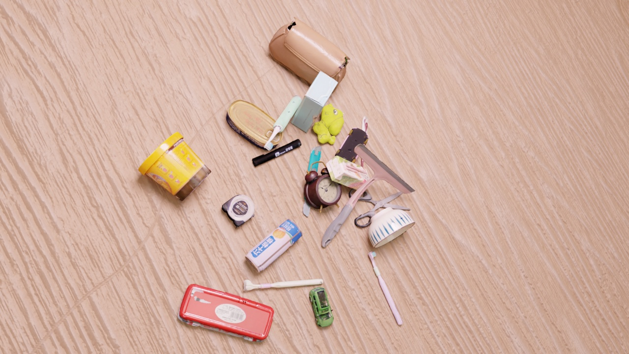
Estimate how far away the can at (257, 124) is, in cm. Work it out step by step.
Edge pixels: (229, 106), (279, 142)
Physical span: about 15.0 cm
Span in pixels = sqrt((279 - 229)^2 + (142 - 106)^2) = 62 px
Focal length: about 450 px
Distance = focal length * physical span / span in pixels = 450 * 15.0 / 62 = 108.9 cm
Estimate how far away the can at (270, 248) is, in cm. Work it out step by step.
Edge pixels: (251, 264), (297, 226)
Physical span: about 13.7 cm
Span in pixels = sqrt((297 - 251)^2 + (264 - 226)^2) = 60 px
Distance = focal length * physical span / span in pixels = 450 * 13.7 / 60 = 102.8 cm
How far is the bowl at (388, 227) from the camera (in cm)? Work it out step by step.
Edge pixels: (368, 238), (407, 212)
Physical span: about 11.3 cm
Span in pixels = sqrt((407 - 368)^2 + (238 - 212)^2) = 47 px
Distance = focal length * physical span / span in pixels = 450 * 11.3 / 47 = 108.2 cm
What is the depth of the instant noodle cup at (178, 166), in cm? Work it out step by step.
Edge pixels: (156, 148), (196, 188)
Physical span: about 12.3 cm
Span in pixels = sqrt((196 - 156)^2 + (188 - 148)^2) = 57 px
Distance = focal length * physical span / span in pixels = 450 * 12.3 / 57 = 97.1 cm
